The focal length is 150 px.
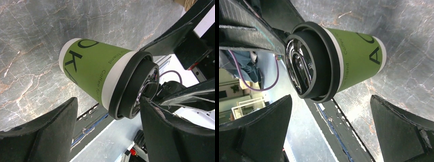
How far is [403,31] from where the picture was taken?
0.589ft

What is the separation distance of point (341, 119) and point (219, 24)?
0.264m

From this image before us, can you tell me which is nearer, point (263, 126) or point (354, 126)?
point (263, 126)

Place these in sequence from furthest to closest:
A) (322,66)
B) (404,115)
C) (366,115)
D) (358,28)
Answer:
(366,115)
(358,28)
(322,66)
(404,115)

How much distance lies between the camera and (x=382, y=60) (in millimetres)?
196

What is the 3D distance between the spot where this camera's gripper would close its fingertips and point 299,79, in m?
0.038

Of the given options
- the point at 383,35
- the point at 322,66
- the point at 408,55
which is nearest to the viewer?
the point at 322,66

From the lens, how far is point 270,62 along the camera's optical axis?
672 mm

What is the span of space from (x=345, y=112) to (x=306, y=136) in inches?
9.78

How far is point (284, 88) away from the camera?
57.7 centimetres

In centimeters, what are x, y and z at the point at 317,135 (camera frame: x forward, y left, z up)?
(42.9, 2.8, -16.0)

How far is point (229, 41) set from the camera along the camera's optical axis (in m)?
0.167

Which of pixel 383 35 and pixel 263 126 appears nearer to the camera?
pixel 263 126

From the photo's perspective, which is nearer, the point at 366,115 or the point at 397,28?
the point at 397,28

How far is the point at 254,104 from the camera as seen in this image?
16.173 ft

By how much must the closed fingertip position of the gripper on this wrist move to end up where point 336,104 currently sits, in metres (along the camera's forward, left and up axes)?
(0.177, -0.019, -0.036)

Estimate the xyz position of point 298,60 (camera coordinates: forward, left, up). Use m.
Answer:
(0.148, 0.027, 0.021)

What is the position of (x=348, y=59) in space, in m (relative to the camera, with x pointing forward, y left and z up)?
(0.144, -0.022, 0.021)

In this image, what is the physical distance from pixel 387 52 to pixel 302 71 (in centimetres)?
12.7

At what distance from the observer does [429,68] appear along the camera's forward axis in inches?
6.44

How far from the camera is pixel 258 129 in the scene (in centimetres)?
8.4

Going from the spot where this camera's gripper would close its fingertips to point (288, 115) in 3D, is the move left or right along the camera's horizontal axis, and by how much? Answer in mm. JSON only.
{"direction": "left", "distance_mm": 41}

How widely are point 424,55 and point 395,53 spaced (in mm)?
36

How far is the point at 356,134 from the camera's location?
0.952 ft

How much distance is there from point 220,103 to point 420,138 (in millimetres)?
6065

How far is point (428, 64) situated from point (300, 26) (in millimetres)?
151

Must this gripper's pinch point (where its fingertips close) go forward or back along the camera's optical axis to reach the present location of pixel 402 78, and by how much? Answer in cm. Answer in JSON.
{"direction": "forward", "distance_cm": 4.4}
